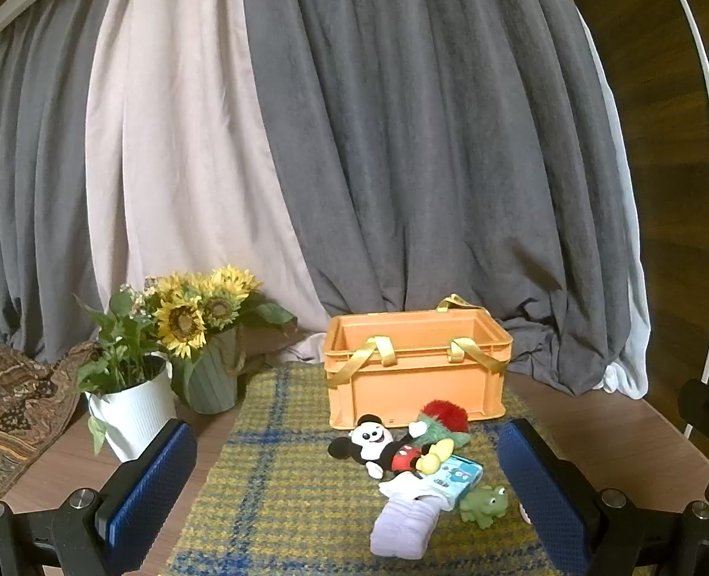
Report the depth value at pixel (231, 128). Give it in centimetres. No need to be exact. -> 67 centimetres
Please estimate how far the blue tissue pack @ (456, 475) lies from pixel (126, 320). Give it in centimetres. No need to be exact. Write skip for anything that's not in the picture. -> 47 centimetres
Is pixel (414, 407) further back in the scene than pixel (488, 566)? (yes/no) -> yes
Of the Mickey plush and pixel (267, 549), which is a longer way from the camera? Write skip for anything that's not in the picture. -> the Mickey plush
Point to the red-green plush. Write skip for anything that's not in the picture. -> (441, 422)
Find an orange crate. Give the pixel, then the depth in centimetres. Write skip for anything that's not in the picture. -> (414, 368), 52 centimetres
